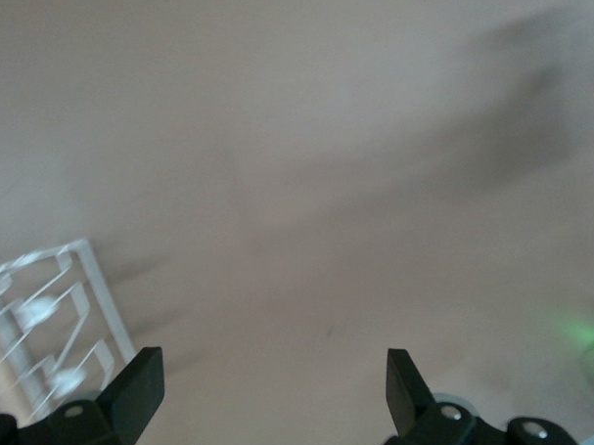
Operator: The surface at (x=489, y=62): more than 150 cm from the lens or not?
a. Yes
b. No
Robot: b. No
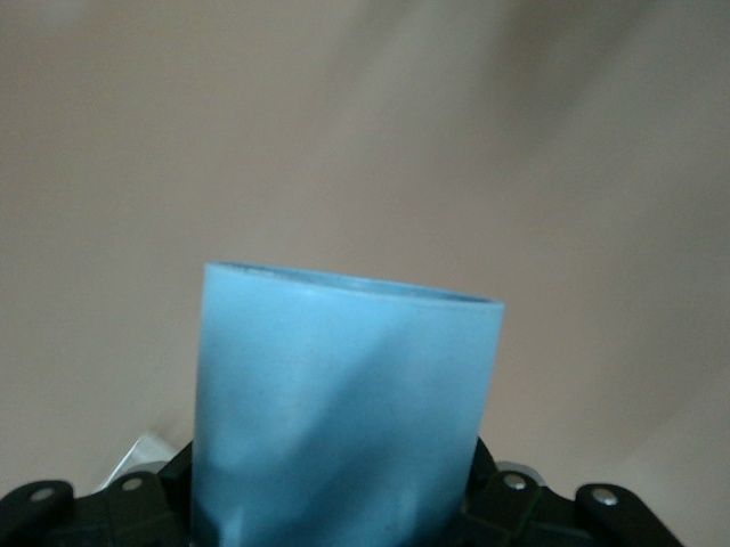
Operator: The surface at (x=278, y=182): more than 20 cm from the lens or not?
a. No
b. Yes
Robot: b. Yes
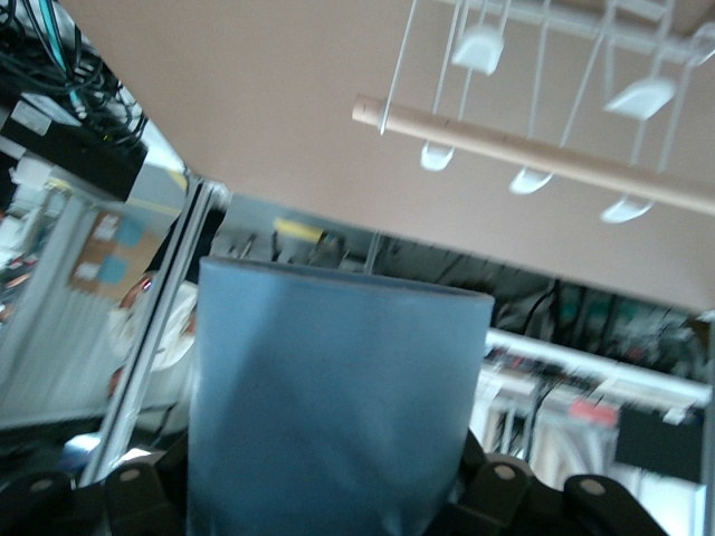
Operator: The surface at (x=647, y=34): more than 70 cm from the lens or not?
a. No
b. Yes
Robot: a. No
